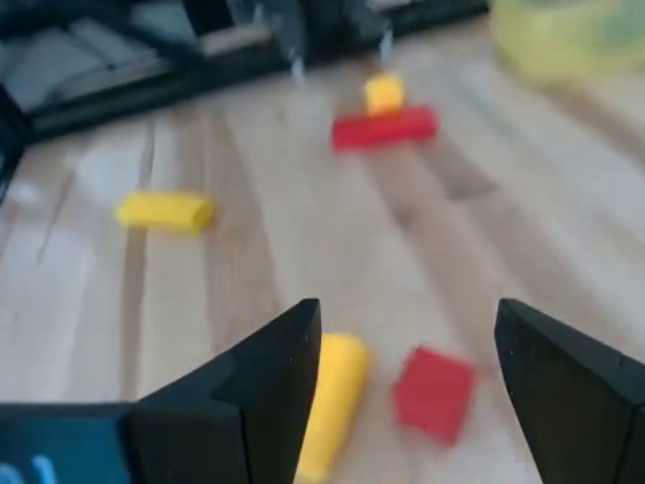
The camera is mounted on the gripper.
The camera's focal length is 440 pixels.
Input: If this image were displayed mirrored, would the red cube at pixel x=434, y=390 show up on the right or left half?
Output: Left.
Input: If the red cube at pixel x=434, y=390 were put where the red bar is and the red bar where the red cube at pixel x=434, y=390 is, would the red bar be moving away from the camera?
Output: No.
Input: Would a stick that only spans the distance from the camera to the red bar be long enough to touch the red cube at pixel x=434, y=390 from the camera?
Output: Yes.
Input: Would taping a card over the right half of the image leave the red cube at pixel x=434, y=390 mostly uncovered?
Output: No.
